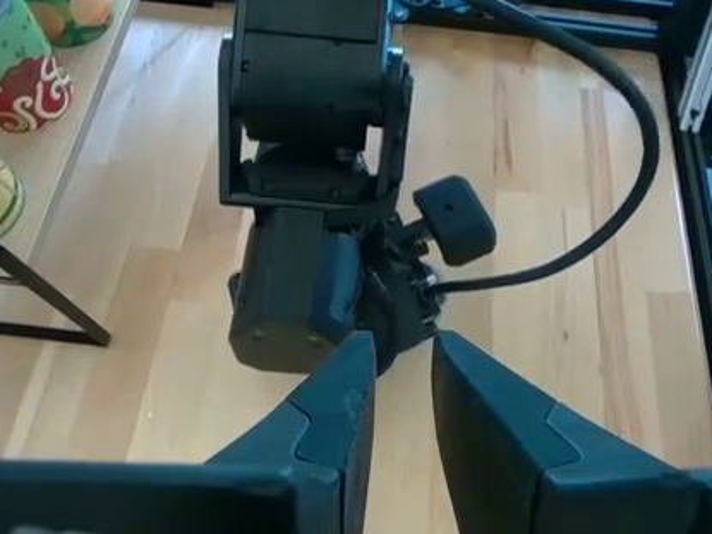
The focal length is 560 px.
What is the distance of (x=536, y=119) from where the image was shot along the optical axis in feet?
1.918

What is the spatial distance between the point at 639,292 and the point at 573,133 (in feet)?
0.595

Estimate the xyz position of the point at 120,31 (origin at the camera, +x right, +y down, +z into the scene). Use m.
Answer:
(-0.181, -0.181, 0.418)

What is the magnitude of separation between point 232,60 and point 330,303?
110 millimetres

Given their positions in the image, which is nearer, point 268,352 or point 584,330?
point 268,352

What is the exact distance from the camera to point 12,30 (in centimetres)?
31.2

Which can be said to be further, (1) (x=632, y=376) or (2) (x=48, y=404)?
(1) (x=632, y=376)

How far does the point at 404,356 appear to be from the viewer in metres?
0.473

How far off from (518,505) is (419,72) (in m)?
0.592

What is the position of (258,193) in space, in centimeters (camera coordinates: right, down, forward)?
(-4.5, -3.4, 25.5)

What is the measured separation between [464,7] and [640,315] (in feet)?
1.237

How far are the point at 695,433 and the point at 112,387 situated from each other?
48.0 centimetres

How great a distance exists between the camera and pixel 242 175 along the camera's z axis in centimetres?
25.7

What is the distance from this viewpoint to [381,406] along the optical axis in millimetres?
454

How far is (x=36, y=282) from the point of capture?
1.117 ft

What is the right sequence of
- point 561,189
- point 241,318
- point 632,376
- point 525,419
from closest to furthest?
point 525,419 < point 241,318 < point 632,376 < point 561,189

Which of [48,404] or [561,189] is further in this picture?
[561,189]

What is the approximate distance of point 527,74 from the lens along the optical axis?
2.003 ft

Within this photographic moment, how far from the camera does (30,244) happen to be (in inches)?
13.27

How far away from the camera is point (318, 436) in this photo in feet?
0.210

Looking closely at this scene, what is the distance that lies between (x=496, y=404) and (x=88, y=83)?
408mm

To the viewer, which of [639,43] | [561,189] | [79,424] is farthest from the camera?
[639,43]

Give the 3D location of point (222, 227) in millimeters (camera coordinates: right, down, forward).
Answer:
(-124, -37, 513)
